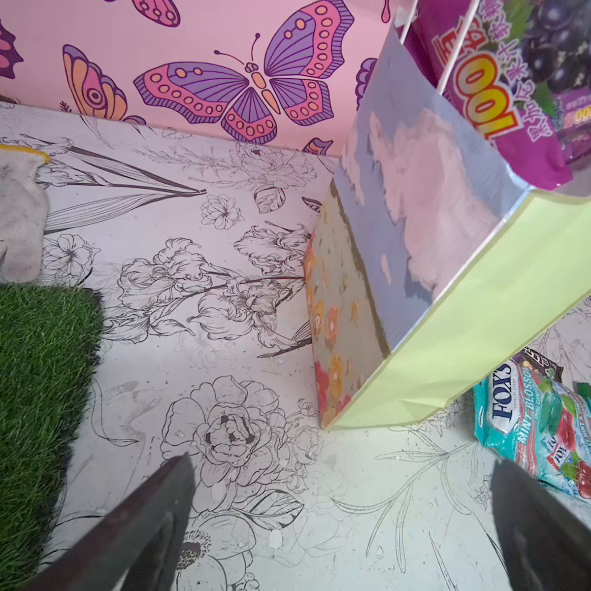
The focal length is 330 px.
Input: Tell me which way, left or right, the TCP should go for the paper bag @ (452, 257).
Output: right
Input: If the end effector travels 20 centimetres straight along where it's pointed, does it stop short of the paper bag?
Output: no
